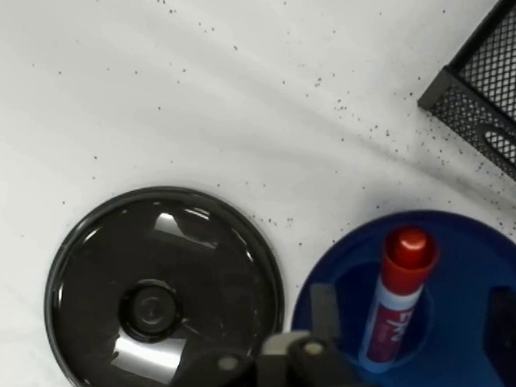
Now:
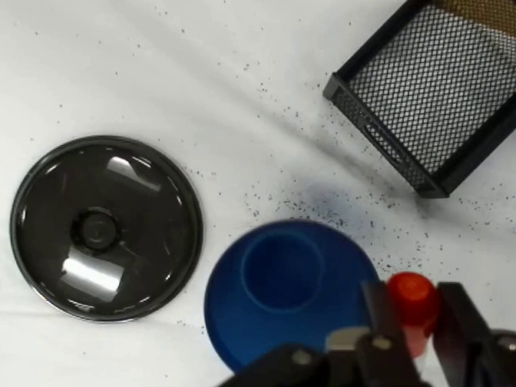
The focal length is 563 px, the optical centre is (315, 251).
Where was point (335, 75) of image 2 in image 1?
[445, 70]
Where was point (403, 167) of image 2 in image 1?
out of view
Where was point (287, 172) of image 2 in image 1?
[386, 207]
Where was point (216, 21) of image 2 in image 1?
[275, 31]
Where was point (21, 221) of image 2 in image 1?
[58, 303]
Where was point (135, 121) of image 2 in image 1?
[187, 165]
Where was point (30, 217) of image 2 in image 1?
[68, 298]
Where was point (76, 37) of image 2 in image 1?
[108, 71]
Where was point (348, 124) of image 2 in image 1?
[456, 136]
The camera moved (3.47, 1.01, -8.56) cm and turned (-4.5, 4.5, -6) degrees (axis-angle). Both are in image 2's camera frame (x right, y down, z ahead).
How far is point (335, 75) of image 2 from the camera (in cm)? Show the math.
Match in image 1: (445, 70)
Lens distortion: small
Without the rotation = (445, 70) rotated by (4.5, -4.5, 6) degrees = (423, 36)
Shift in x = 423 − 335 = 88 px
Pixels from centre = 423 − 315 = 108 px
Depth = (focal length × move right − pixels from centre × move ahead) / shift = (563 × 3.47 − 108 × (-8.56)) / 88 = (1953.61 − (-924.48)) / 88 = 2878.09 / 88 = 32.7 cm
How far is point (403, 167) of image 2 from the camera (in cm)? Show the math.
Match in image 1: out of view, so can't triangulate
Estimated depth ≈ 36.3 cm
